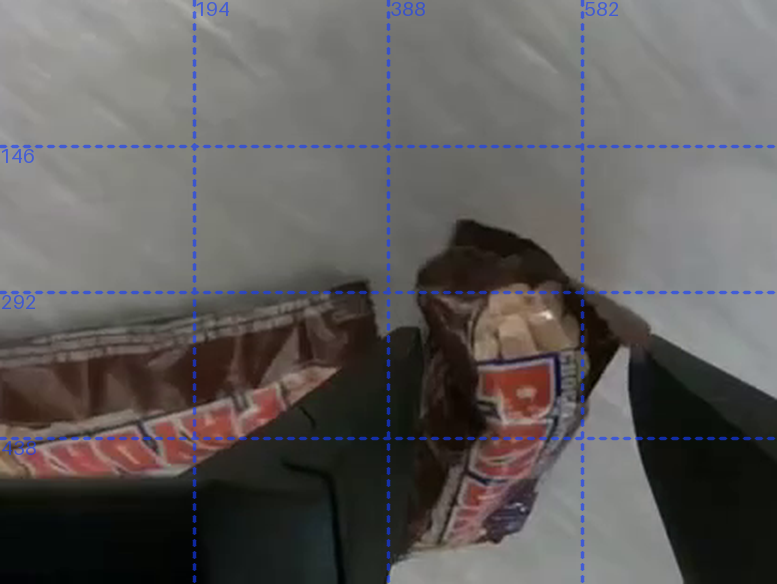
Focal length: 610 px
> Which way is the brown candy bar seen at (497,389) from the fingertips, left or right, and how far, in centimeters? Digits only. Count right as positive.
-0.7
